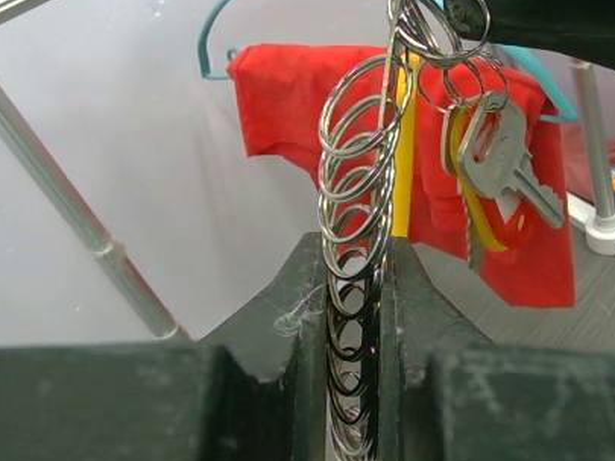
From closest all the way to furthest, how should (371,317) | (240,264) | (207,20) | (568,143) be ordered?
(371,317), (207,20), (240,264), (568,143)

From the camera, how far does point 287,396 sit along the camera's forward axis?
0.068 m

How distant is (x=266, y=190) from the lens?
0.777 m

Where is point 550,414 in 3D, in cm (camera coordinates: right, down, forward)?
(1.4, 1.0, 3.3)

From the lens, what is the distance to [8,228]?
0.631 metres

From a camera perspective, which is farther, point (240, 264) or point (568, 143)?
point (568, 143)

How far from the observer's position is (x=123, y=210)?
0.688 m

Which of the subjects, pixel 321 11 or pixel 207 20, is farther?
pixel 321 11

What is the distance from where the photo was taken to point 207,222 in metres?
0.747

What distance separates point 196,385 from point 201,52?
2.211ft

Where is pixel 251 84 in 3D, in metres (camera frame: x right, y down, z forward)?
(-0.052, -0.137, 0.552)

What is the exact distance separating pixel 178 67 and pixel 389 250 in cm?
59.3

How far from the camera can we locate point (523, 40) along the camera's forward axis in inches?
5.14

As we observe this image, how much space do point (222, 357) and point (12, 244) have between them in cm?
66.4

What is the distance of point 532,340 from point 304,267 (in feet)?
2.014

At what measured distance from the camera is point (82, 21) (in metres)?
0.605

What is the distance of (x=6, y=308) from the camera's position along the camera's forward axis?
65.4cm
